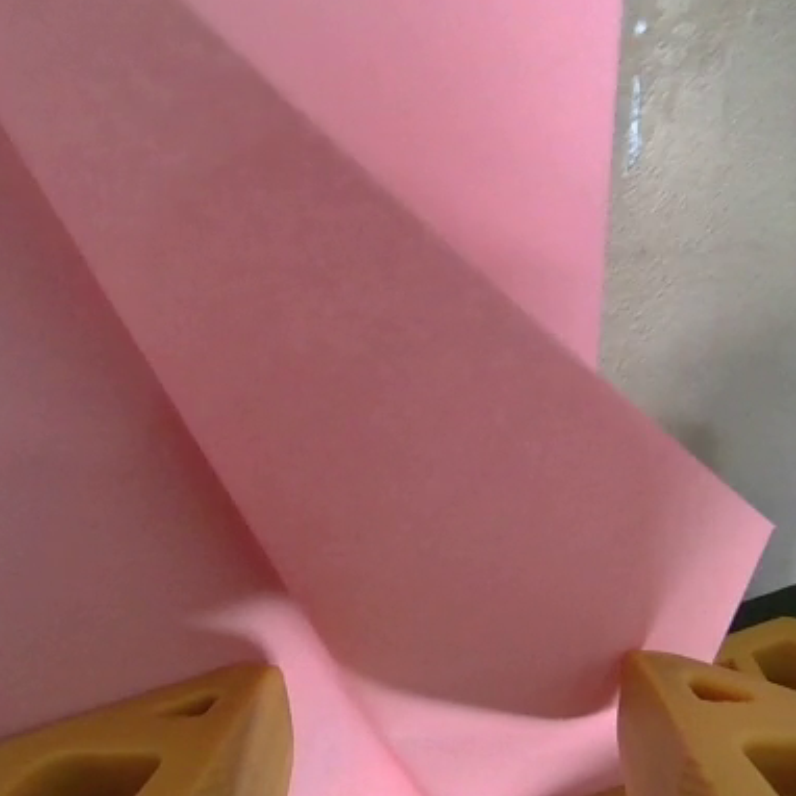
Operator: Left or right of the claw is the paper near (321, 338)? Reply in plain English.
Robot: I'm going with left.
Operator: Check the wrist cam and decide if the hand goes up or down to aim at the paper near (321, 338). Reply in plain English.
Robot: Shift up.
